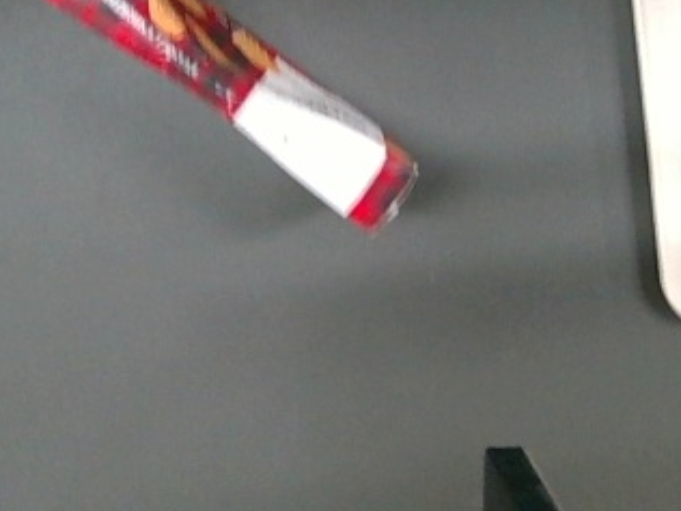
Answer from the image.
Taking depth into account, the spot at pixel 169,218 and the spot at pixel 438,434 are 9 inches apart.
In camera coordinates, the spot at pixel 169,218 has a depth of 20 inches.
The distance of the spot at pixel 423,104 from the spot at pixel 227,384 is about 9 inches.
The spot at pixel 423,104 appears at a camera distance of 20 inches.
The picture puts the spot at pixel 438,434 at a depth of 22 inches.
The distance from the camera to the spot at pixel 227,384 is 21 inches.
